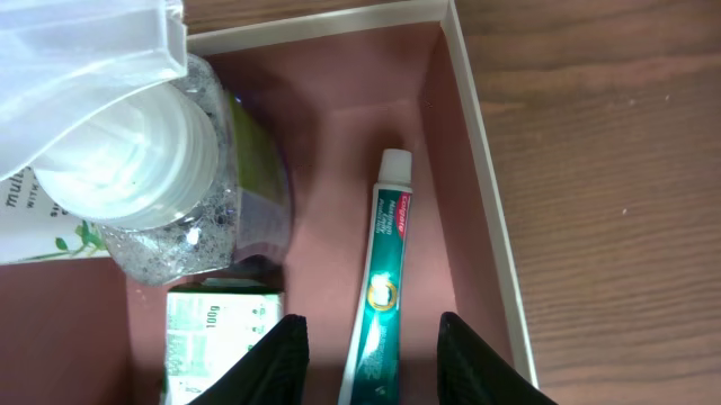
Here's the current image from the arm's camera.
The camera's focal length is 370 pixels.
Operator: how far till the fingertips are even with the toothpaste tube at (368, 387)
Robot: about 2.2 inches
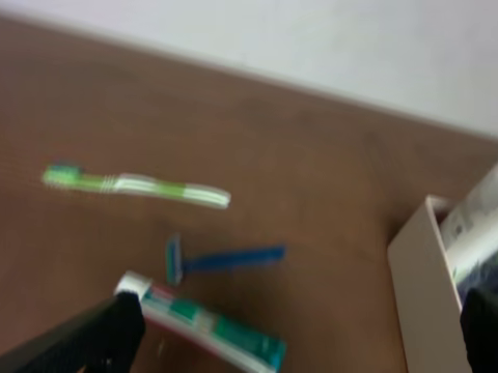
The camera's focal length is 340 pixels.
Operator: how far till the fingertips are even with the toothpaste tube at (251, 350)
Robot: about 4.6 inches
